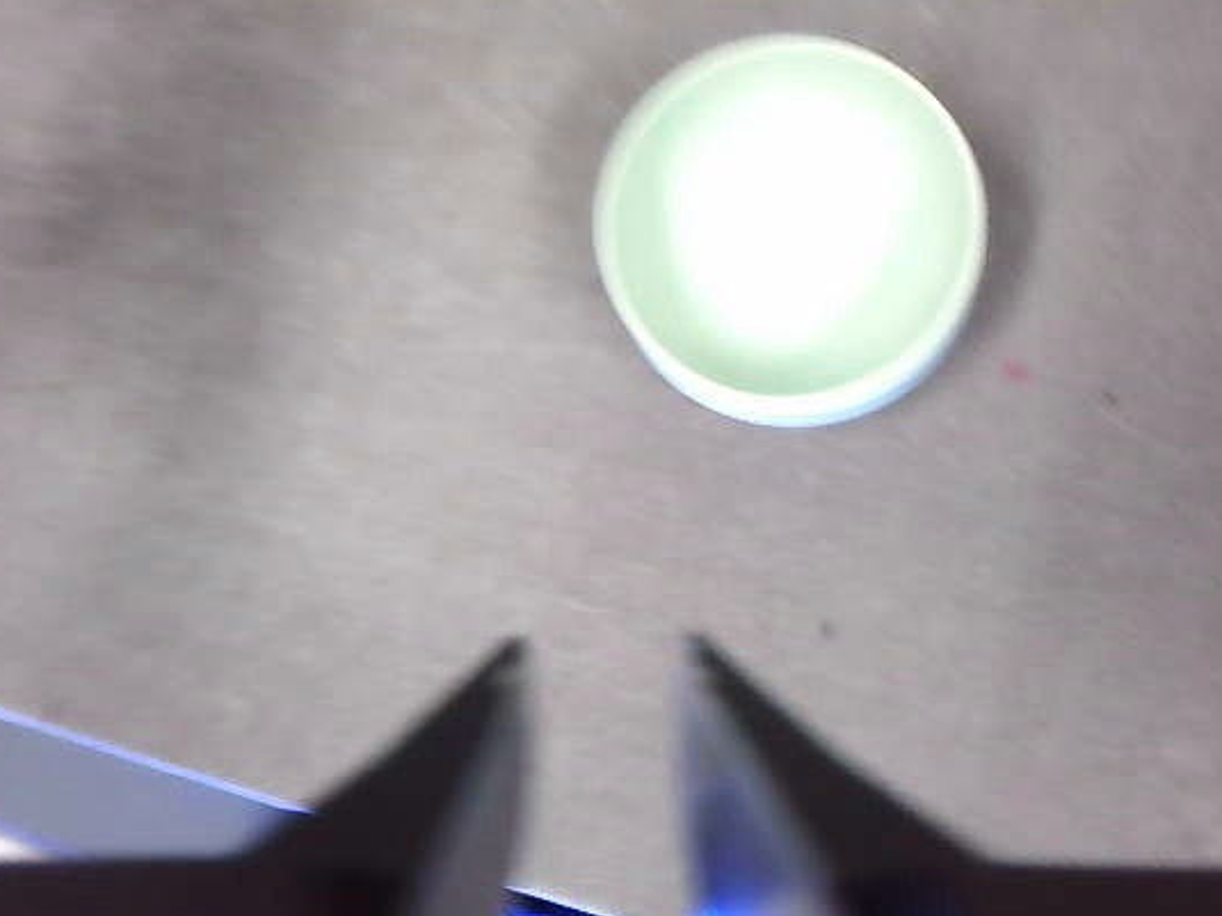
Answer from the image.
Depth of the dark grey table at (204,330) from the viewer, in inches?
19.9 in.

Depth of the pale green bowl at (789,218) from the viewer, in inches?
17.9 in.

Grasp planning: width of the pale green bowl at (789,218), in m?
0.137 m.

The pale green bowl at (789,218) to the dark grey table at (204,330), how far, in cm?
28.5 cm.

